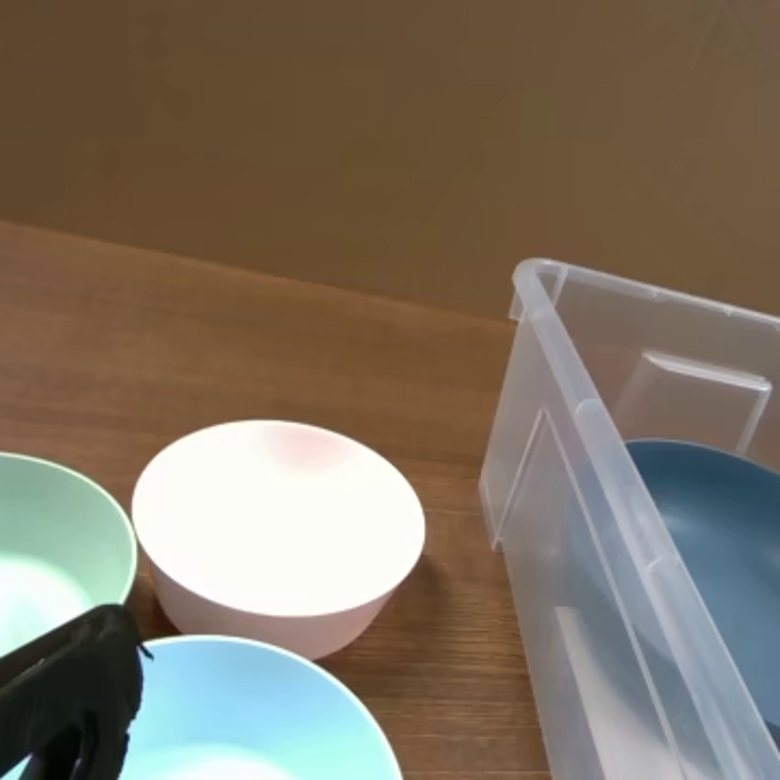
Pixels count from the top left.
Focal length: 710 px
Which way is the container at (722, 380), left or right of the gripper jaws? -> For alignment with the container at (722, 380), the direction of travel is right.
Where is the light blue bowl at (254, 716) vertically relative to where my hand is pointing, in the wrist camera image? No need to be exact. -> In the end effector frame, the vertical misalignment between the approach axis and the light blue bowl at (254, 716) is 0.13m down.
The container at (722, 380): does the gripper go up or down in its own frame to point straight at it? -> For pointing at the container at (722, 380), the required vertical shift in gripper coordinates is down.
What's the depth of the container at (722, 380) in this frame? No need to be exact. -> Relative to the camera, the container at (722, 380) sits at a depth of 0.43m.
